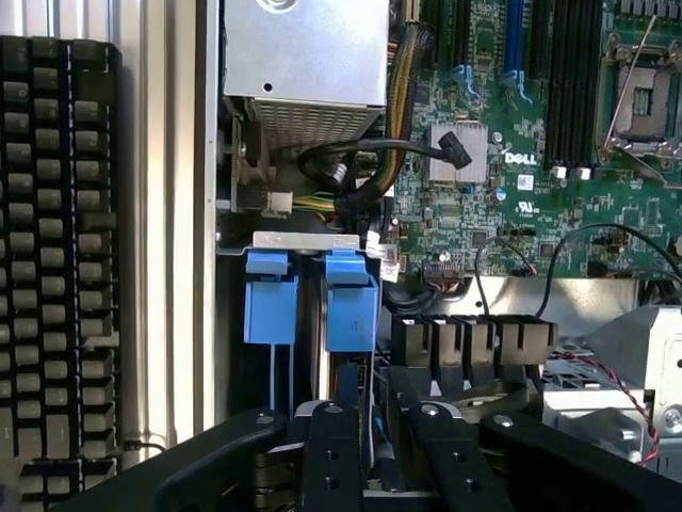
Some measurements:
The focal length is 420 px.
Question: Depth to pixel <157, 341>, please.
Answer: Roughly 12.7 in.

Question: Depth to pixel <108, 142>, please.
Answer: Roughly 11.0 in.

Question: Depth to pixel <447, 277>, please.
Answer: Roughly 12.9 in.

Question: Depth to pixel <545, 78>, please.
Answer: Roughly 12.7 in.

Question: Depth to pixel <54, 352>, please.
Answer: Roughly 11.2 in.

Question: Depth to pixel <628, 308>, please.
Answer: Roughly 14.5 in.

